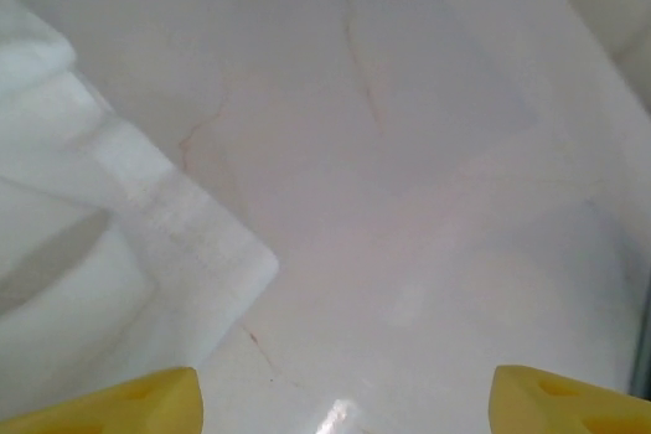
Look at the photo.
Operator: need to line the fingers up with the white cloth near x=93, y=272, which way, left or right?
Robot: left
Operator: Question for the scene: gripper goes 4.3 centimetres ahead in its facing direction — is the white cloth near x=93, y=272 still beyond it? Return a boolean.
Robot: true
